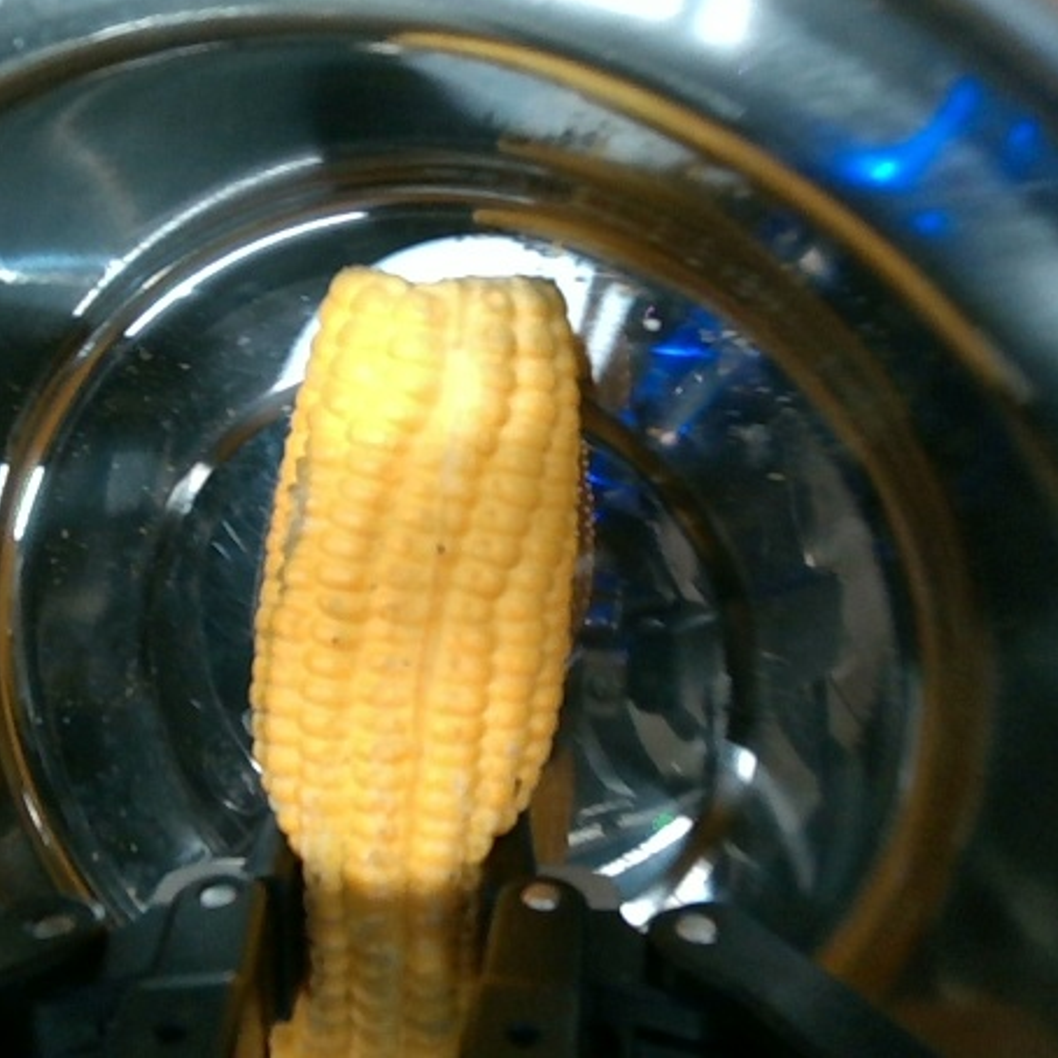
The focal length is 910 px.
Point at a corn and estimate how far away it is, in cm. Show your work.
Location: (411, 625)
Opposite edges: (257, 651), (561, 685)
Span in pixels = √((561 - 257)² + (685 - 651)²) = 306 px
True span ≈ 4.3 cm
Depth = focal length × true span / span in pixels = 910 × 4.3 / 306 = 12.8 cm
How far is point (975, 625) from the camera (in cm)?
13.8
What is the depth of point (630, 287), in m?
0.156
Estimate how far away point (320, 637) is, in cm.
12.0
